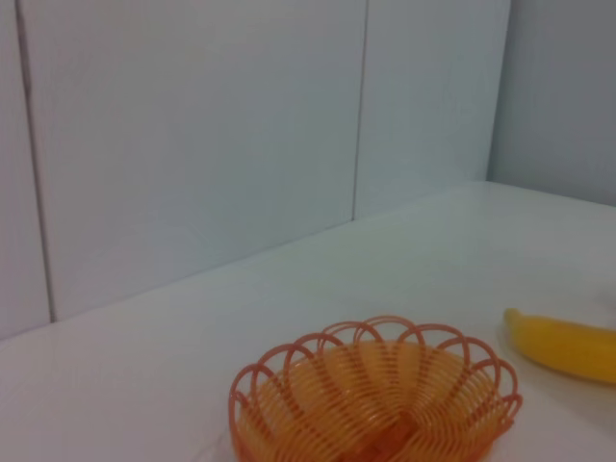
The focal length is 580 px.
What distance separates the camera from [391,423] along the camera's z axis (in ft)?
1.163

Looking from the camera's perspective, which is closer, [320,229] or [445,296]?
[445,296]

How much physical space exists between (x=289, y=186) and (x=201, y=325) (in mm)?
208

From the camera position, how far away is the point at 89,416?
360 mm

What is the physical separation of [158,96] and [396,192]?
400 mm

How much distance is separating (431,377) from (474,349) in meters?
0.079

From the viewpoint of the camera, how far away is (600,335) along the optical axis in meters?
0.413

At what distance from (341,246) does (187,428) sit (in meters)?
0.332

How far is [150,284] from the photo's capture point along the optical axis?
523mm

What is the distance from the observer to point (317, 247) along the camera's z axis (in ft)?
2.107

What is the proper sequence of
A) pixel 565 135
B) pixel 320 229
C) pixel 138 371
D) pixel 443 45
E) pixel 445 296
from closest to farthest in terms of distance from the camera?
pixel 138 371, pixel 445 296, pixel 320 229, pixel 443 45, pixel 565 135

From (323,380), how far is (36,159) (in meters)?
0.253

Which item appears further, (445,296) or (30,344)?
(445,296)

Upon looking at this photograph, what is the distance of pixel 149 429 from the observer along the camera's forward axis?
35.0 cm

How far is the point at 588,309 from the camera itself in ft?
1.714

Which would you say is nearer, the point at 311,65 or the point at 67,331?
the point at 67,331

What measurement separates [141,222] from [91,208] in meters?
0.047

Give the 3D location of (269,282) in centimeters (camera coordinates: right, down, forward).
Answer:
(-3.1, 4.6, 55.1)

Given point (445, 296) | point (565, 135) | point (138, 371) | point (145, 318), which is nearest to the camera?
point (138, 371)

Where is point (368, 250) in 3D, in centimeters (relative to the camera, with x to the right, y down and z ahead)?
(7.3, 1.9, 63.8)

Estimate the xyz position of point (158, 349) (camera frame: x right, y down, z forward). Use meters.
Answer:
(-0.105, 0.086, 0.434)

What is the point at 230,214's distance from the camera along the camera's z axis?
22.45 inches

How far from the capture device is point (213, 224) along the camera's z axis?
558 mm
